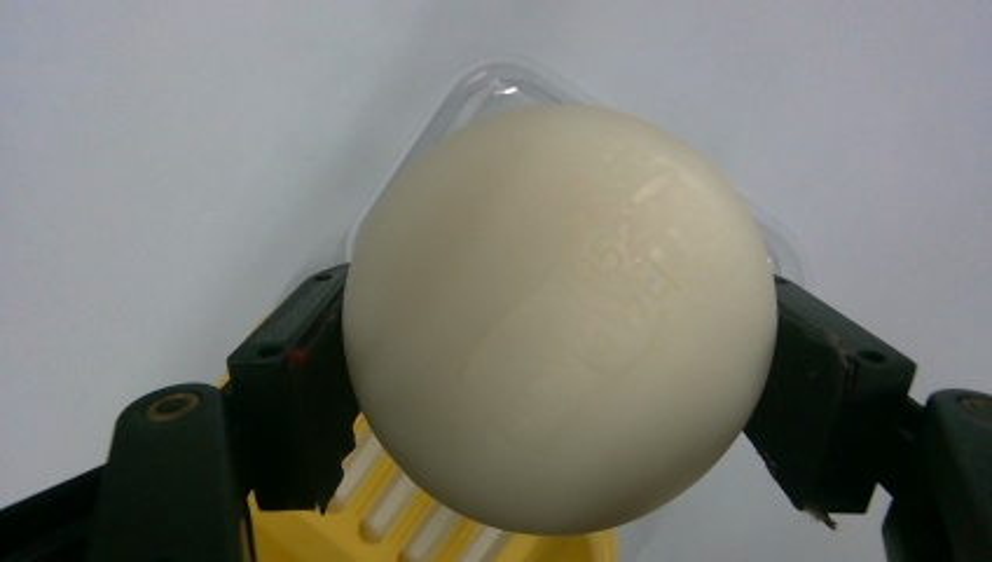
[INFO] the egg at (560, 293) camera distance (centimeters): 6.9
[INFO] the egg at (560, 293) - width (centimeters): 6.6
